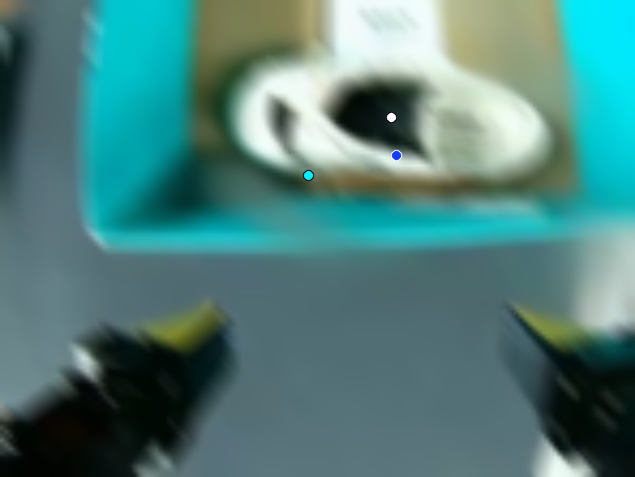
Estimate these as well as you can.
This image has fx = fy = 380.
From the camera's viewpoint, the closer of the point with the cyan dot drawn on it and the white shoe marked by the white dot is the white shoe marked by the white dot.
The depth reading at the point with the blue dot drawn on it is 23 centimeters.
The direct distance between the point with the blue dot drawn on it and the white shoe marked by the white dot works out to 4 centimeters.
